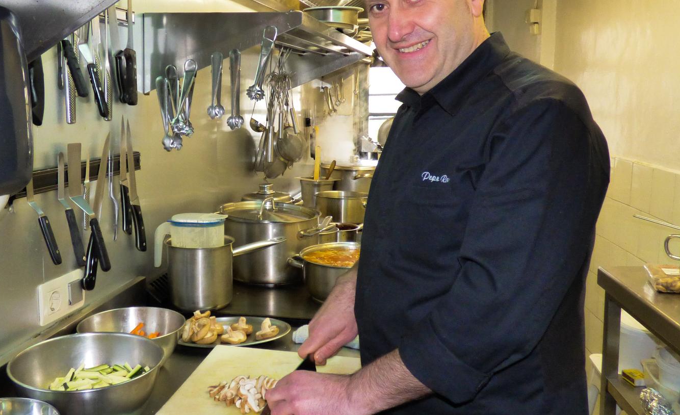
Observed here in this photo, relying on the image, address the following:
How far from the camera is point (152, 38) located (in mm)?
1802

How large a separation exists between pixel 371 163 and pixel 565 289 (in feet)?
12.5

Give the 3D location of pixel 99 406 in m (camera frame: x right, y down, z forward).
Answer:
(-0.42, 0.35, 1.11)

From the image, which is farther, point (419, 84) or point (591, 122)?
point (419, 84)

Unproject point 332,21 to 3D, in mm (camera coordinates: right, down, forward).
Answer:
(-28, -640, 2206)

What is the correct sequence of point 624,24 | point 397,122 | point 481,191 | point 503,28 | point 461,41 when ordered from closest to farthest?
point 481,191
point 461,41
point 397,122
point 624,24
point 503,28

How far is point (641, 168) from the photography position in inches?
119

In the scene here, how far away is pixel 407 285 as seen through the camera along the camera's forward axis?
1.27 m

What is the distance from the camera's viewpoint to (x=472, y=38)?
51.8 inches

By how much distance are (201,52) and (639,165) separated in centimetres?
215

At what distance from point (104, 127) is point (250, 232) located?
2.20 feet

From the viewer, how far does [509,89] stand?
3.85 feet

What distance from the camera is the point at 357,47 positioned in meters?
2.84

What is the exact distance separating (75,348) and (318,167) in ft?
8.26

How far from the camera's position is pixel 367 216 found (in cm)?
145

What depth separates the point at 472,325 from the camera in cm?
107

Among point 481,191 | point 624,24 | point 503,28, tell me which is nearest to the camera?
point 481,191

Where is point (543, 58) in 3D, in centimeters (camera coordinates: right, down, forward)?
(137, -101, 446)

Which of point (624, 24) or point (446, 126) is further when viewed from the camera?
point (624, 24)

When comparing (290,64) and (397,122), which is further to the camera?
(290,64)

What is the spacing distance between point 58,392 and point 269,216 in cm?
125

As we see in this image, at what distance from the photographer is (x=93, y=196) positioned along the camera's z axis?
5.32ft

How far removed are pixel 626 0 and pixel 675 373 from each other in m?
2.00
